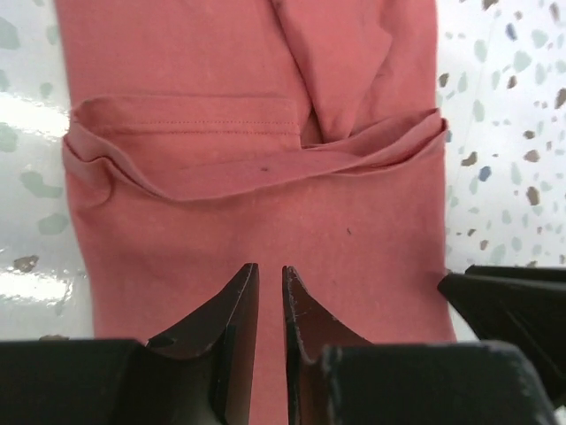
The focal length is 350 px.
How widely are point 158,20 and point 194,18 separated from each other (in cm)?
2.0

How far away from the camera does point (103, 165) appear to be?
16.6 cm

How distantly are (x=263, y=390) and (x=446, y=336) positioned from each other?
0.534ft

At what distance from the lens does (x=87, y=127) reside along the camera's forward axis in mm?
174

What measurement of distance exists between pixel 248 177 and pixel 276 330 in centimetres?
10.3

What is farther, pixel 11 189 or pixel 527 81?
pixel 527 81

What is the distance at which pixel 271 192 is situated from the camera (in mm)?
219

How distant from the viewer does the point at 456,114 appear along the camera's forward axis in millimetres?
283

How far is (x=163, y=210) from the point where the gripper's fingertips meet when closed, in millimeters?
83

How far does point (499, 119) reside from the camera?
303 mm

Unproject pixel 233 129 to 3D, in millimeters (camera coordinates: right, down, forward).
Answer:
(-33, -51, 204)

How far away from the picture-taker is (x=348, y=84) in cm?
22.1

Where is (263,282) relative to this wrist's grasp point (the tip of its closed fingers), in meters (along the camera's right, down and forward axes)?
(-0.008, 0.019, 0.074)

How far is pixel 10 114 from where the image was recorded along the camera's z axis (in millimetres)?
169

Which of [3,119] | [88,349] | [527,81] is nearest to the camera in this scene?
[88,349]

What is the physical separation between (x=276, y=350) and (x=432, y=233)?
0.154m

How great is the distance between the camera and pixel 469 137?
29.0 centimetres

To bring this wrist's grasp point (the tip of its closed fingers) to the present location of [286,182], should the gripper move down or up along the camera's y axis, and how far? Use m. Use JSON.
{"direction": "up", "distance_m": 0.045}

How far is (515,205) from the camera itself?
0.319 meters

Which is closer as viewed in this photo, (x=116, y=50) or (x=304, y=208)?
(x=116, y=50)

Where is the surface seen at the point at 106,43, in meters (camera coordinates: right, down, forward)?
(-0.097, -0.091, 0.181)

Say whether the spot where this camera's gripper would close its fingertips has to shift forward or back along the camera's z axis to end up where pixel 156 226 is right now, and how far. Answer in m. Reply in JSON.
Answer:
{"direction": "forward", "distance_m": 0.046}

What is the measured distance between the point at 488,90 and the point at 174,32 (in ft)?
0.848

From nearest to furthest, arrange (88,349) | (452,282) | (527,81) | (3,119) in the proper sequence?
(88,349), (3,119), (452,282), (527,81)

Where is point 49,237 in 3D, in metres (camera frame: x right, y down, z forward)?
(-0.126, 0.012, 0.179)

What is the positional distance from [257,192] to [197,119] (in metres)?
0.056

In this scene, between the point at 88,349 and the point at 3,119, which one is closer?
the point at 88,349
